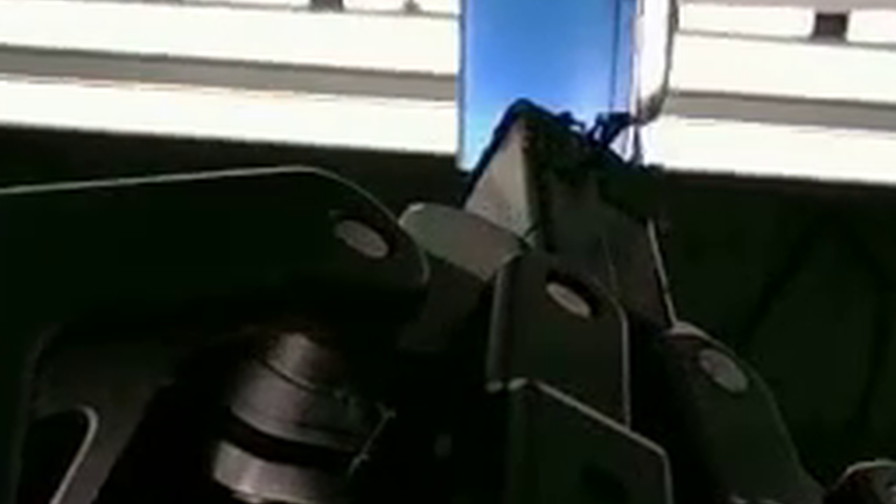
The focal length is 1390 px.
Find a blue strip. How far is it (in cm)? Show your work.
Pixel: (544, 33)
Edges: (463, 66), (628, 66)
Size in pixels = 628 - 463 = 165 px
Actual size ≈ 2.0 cm
Distance = focal length · actual size / size in pixels = 1390 · 2.0 / 165 = 16.8 cm
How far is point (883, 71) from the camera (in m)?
0.328
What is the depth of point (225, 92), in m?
0.340
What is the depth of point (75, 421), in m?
0.097
